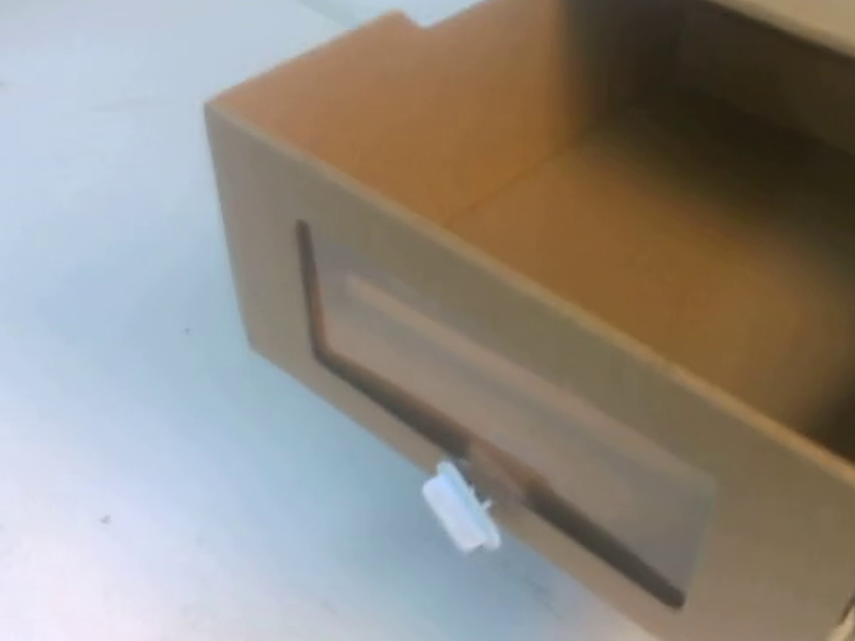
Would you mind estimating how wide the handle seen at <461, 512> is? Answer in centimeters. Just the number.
1.8
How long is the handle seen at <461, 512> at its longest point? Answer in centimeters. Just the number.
3.6
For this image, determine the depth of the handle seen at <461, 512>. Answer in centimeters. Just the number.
39.3
